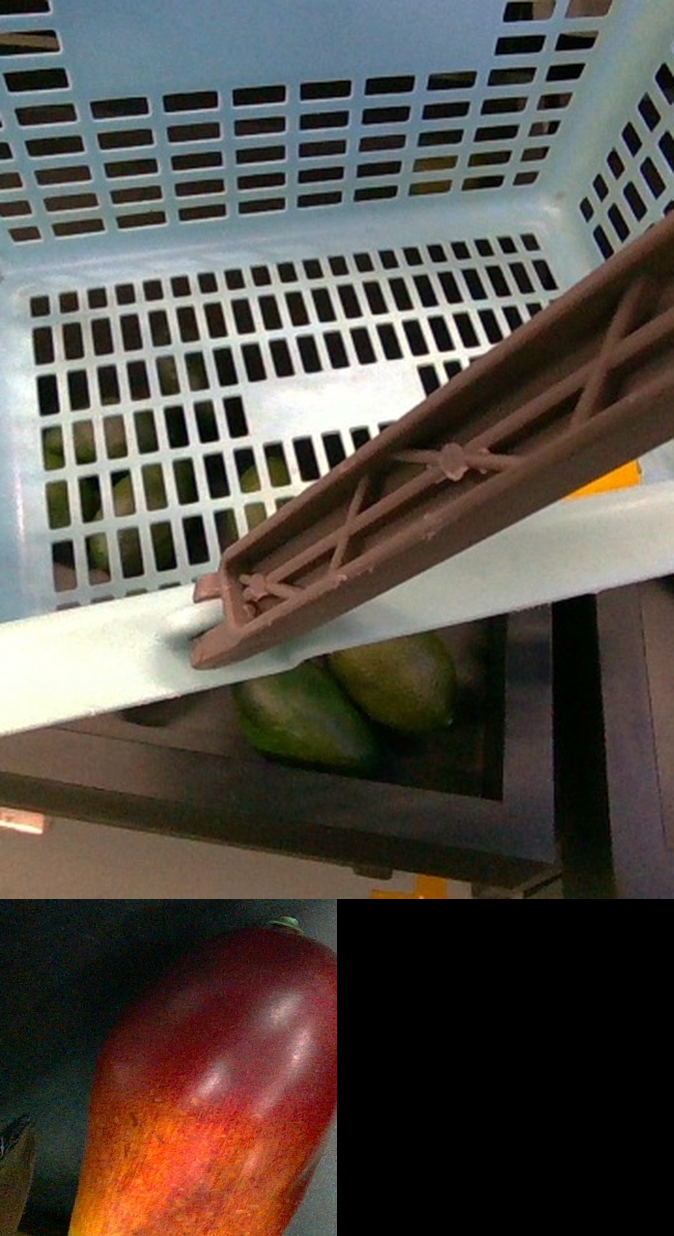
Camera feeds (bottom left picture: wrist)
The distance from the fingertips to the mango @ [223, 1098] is 0.6 in.
